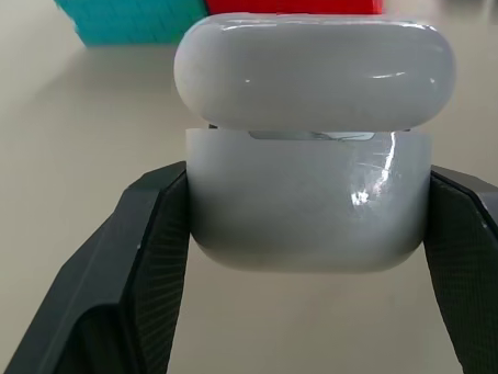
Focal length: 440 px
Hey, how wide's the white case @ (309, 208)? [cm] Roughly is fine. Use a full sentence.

The breadth of the white case @ (309, 208) is about 5 centimetres.

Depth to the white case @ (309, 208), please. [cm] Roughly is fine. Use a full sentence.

The camera sees the white case @ (309, 208) at a depth of 8 centimetres.

